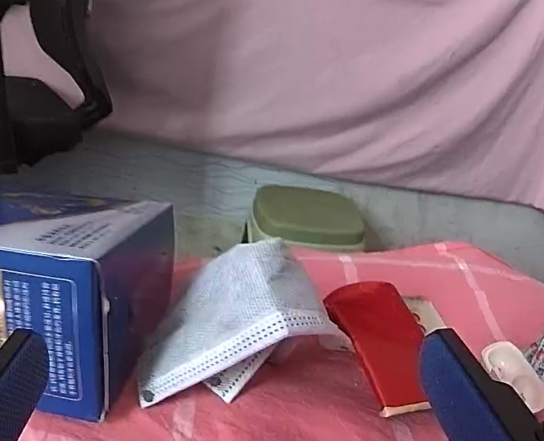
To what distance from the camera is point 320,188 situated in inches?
43.13

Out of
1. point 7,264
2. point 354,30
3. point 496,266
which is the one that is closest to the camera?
point 7,264

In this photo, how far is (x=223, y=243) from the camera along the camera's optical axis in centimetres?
117.0

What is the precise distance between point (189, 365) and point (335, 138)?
895mm

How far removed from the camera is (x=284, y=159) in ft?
3.412

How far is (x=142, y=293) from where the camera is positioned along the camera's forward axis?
214mm

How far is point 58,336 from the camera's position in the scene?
155 millimetres

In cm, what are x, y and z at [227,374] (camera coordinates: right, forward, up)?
(-1.9, 19.8, -7.0)

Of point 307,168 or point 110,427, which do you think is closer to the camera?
point 110,427

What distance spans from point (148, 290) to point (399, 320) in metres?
0.134

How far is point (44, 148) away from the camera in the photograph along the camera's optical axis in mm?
620

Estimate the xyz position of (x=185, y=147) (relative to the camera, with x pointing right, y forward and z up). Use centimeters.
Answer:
(-19.8, 103.1, 17.0)

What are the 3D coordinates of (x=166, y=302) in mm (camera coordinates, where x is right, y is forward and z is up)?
(-64, 273, -51)

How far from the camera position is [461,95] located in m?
0.975

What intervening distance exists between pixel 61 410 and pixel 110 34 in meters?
0.926

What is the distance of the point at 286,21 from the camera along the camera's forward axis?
2.995ft

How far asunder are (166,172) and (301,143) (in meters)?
0.333

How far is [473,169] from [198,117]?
2.250 ft

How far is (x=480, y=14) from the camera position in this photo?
0.895 metres

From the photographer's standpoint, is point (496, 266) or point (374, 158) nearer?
point (496, 266)

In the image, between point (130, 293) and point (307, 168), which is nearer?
point (130, 293)

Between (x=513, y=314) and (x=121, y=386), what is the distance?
27.8cm

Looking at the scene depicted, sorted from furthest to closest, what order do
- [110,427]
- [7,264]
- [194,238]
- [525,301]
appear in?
[194,238] → [525,301] → [110,427] → [7,264]
